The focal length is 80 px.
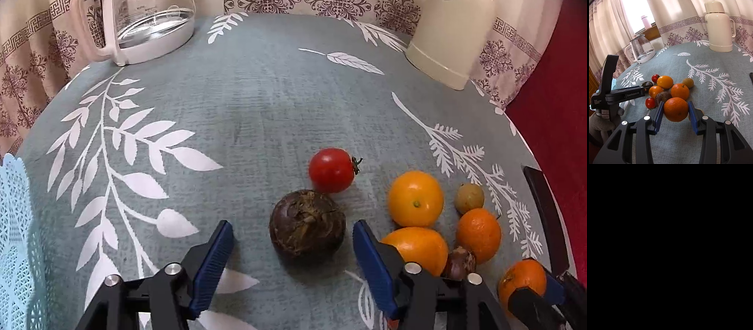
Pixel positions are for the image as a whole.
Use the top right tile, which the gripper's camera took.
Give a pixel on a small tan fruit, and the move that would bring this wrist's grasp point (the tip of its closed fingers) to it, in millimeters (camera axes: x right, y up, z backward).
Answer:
(688,82), offset (31, 37, -51)

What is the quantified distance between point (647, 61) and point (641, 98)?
12.36 inches

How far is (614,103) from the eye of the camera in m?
0.113

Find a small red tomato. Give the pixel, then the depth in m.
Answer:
[650,103], 0.175 m

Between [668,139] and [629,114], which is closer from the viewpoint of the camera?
[668,139]

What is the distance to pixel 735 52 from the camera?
235 mm

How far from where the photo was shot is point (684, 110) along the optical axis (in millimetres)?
102

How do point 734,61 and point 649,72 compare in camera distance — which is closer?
point 734,61

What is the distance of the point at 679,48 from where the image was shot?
0.452 metres

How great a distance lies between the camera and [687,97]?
0.525 feet

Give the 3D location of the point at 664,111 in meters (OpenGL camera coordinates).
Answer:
(-0.011, -0.043, -0.107)

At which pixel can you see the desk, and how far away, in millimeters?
[708,81], 183 millimeters

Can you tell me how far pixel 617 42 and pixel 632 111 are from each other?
0.850 meters

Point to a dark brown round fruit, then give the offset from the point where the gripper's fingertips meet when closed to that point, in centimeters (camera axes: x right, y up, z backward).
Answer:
(663,97), offset (-2.7, 0.6, -3.4)

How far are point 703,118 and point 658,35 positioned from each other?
70.0cm

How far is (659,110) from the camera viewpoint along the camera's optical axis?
0.092 meters

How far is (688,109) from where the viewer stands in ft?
0.354

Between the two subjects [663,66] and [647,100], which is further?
[663,66]

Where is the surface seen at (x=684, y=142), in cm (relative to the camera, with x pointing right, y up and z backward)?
(2.1, -10.2, -10.1)

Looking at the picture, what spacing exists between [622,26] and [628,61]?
1.375ft

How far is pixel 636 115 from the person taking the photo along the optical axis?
0.596 feet
